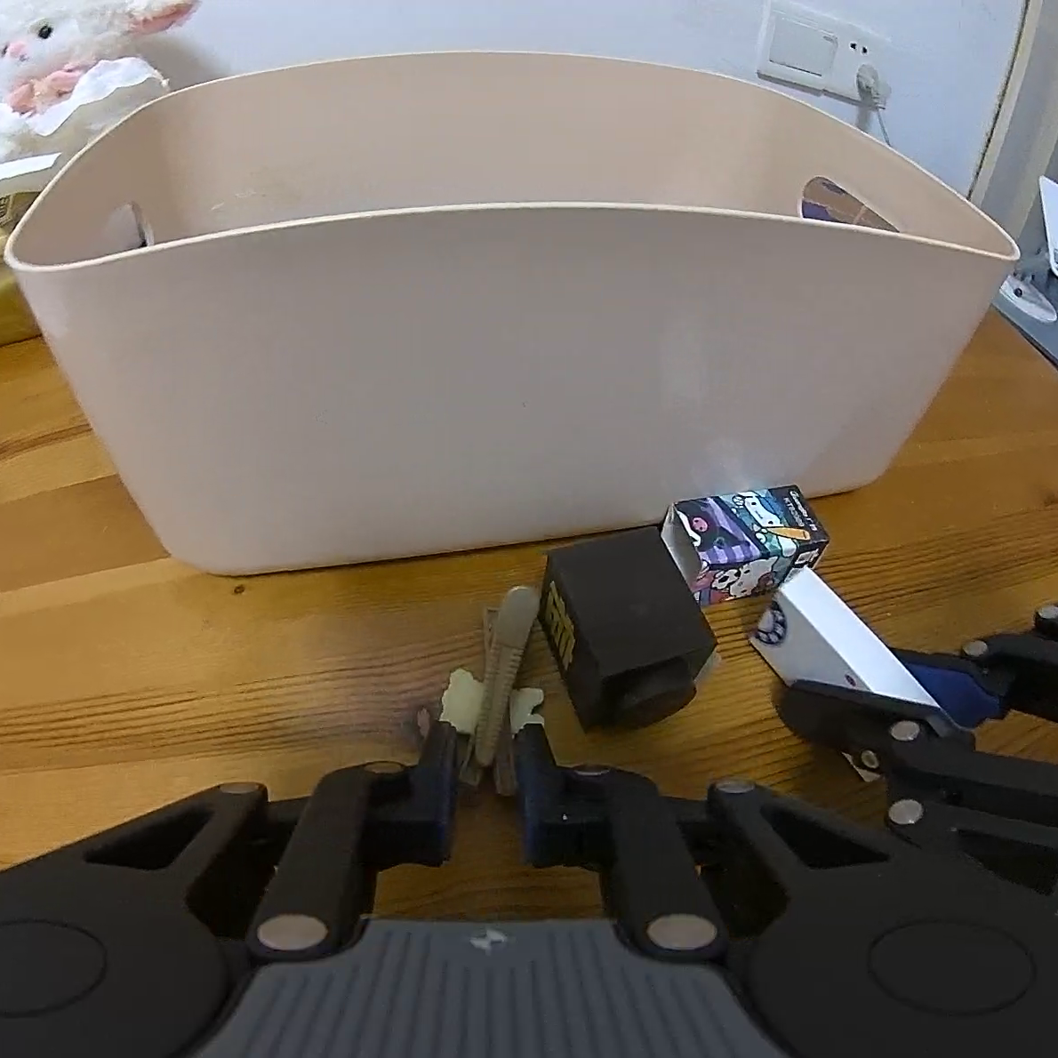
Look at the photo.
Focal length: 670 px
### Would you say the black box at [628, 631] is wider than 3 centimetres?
Yes.

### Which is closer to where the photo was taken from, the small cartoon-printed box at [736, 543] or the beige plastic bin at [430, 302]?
The beige plastic bin.

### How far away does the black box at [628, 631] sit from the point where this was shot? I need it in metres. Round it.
0.16 metres.

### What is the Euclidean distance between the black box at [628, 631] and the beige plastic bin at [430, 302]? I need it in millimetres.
90 millimetres.

